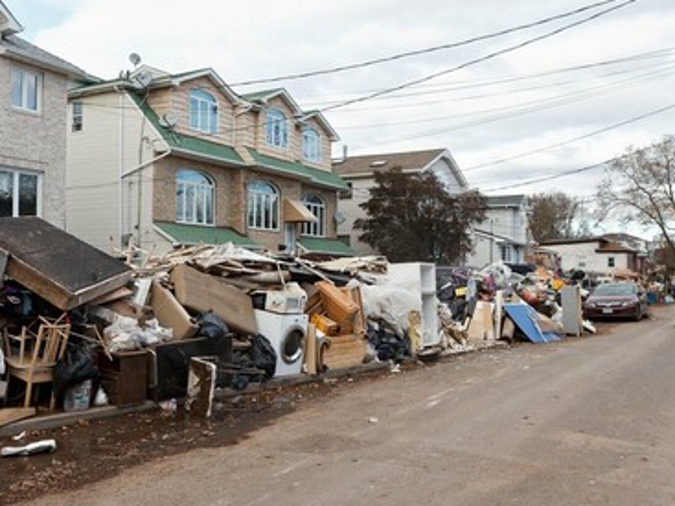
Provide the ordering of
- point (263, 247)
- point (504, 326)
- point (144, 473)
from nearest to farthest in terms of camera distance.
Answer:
1. point (144, 473)
2. point (504, 326)
3. point (263, 247)

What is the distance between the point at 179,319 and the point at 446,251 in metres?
25.7

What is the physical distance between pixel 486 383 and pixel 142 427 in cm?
581

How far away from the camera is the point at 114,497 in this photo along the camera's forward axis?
5.49 m

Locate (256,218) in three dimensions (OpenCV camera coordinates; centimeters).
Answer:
(-335, -144, 2958)

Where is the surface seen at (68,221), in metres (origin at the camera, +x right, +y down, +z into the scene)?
(-9.99, -1.17, 26.14)

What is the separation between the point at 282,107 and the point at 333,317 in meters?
19.8

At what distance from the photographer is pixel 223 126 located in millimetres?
28200

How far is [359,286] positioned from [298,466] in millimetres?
8120

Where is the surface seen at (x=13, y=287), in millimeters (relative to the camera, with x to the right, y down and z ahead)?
(-4052, 435, 8724)

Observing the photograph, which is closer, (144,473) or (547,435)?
(144,473)

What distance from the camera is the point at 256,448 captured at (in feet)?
23.5

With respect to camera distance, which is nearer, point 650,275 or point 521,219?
point 521,219

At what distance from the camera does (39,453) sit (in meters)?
6.75

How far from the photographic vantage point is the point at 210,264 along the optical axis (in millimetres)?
12589

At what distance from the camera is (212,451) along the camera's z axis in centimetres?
703

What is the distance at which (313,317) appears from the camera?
42.7 feet

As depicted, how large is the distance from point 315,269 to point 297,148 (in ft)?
60.1

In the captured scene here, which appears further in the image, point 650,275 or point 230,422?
point 650,275

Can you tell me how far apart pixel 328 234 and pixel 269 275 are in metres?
22.3

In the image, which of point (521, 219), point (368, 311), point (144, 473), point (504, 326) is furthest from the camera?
point (521, 219)

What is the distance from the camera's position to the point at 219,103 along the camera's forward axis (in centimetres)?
2803

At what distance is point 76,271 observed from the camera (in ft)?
29.8
